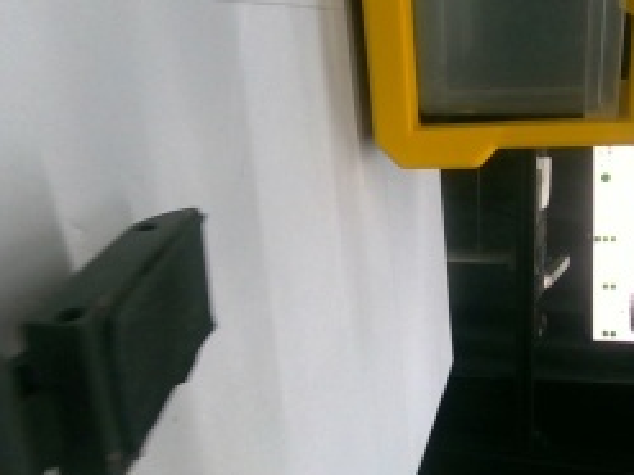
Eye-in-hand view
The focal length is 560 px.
Point x=175, y=273 is how far from the camera, in mm?
83
Point x=604, y=78 is how far from the camera, in mm?
195
Point x=458, y=1 is how far from the camera, in mm?
214
Point x=204, y=19 is how far from the camera, in mm?
137
